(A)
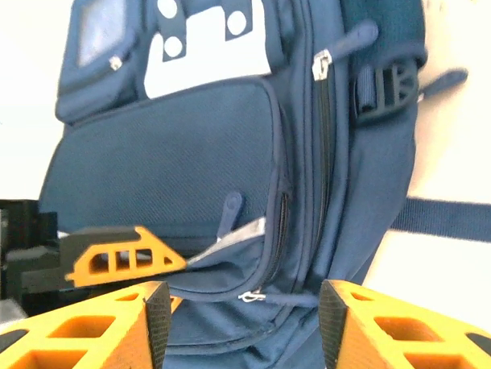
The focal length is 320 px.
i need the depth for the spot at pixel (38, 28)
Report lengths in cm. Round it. 61 cm
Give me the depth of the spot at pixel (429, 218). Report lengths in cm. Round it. 20 cm
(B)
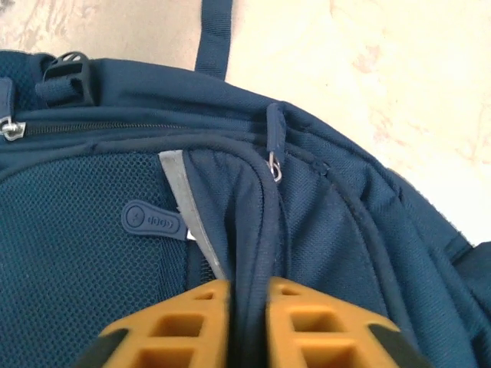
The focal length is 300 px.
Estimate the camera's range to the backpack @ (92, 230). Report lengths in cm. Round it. 13 cm
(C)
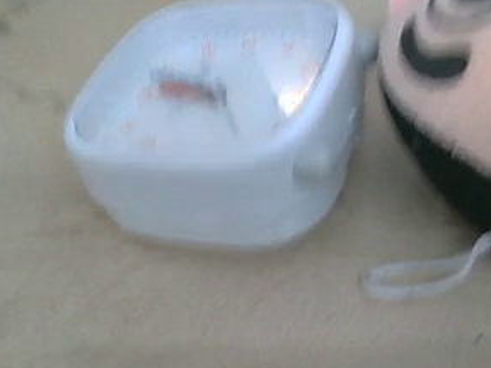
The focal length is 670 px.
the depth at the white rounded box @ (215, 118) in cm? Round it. 22 cm
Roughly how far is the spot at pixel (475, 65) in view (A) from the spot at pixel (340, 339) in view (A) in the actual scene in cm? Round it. 21 cm
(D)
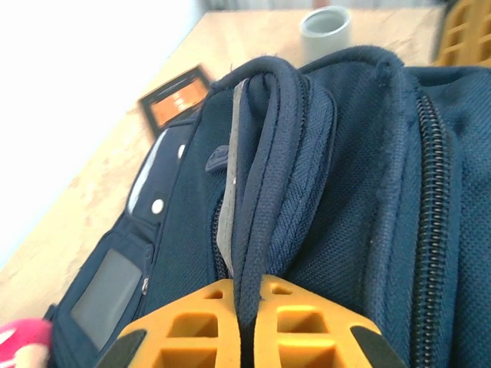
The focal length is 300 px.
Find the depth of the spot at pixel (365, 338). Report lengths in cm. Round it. 6 cm
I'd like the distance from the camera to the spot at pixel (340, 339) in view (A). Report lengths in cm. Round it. 8 cm
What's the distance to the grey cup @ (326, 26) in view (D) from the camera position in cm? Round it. 50 cm
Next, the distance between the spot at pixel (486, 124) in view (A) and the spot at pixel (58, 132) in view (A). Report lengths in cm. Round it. 55 cm
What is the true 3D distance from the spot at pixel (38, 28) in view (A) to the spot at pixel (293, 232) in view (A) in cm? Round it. 69 cm
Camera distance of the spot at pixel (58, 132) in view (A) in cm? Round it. 50 cm
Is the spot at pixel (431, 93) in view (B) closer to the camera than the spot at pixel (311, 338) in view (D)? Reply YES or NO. NO
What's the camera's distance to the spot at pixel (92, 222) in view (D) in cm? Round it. 46 cm
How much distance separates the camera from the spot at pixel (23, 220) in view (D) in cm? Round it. 48 cm
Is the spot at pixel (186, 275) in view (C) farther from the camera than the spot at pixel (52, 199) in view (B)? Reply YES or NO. YES
